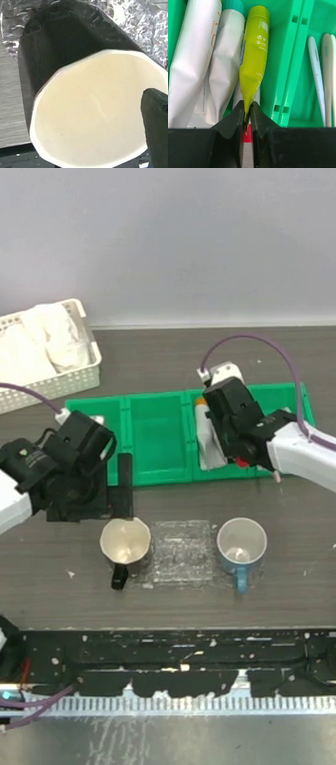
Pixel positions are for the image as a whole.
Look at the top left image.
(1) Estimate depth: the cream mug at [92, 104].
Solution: 19.2 cm
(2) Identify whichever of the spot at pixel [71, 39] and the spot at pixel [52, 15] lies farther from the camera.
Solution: the spot at pixel [52, 15]
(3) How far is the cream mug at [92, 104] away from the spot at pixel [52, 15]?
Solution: 7.4 cm
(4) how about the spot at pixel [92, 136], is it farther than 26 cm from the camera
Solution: nope
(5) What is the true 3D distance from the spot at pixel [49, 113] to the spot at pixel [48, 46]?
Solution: 3.8 cm
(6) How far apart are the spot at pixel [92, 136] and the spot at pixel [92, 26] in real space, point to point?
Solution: 6.6 cm
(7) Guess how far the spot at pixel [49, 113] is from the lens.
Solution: 17.8 cm
